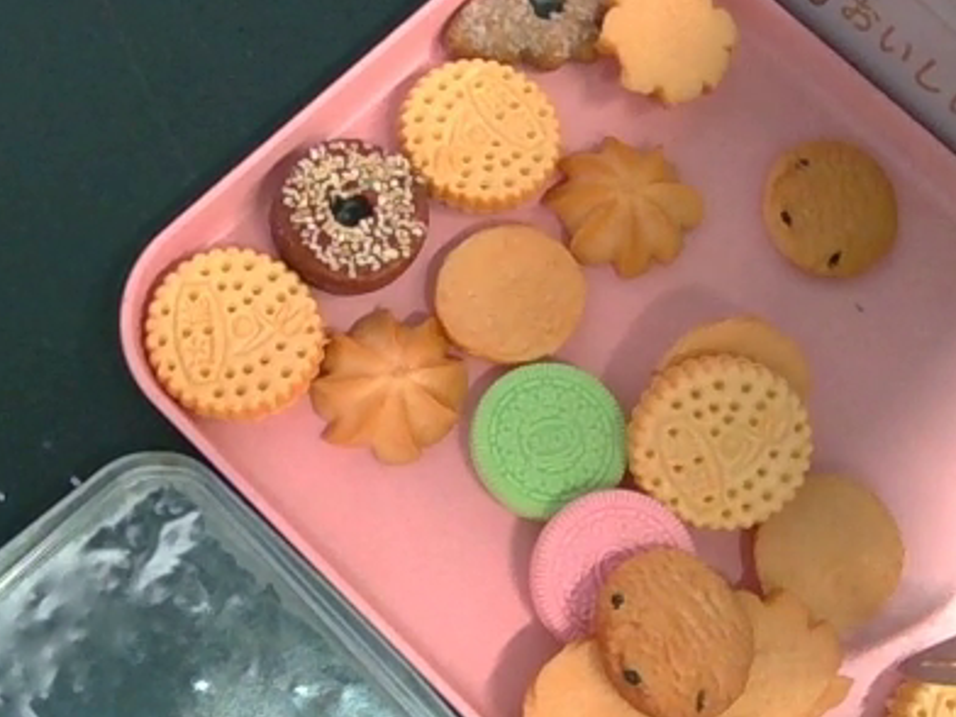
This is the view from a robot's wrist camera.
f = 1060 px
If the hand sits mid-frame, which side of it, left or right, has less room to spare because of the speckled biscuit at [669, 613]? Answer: right
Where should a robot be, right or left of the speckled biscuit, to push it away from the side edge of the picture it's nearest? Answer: right
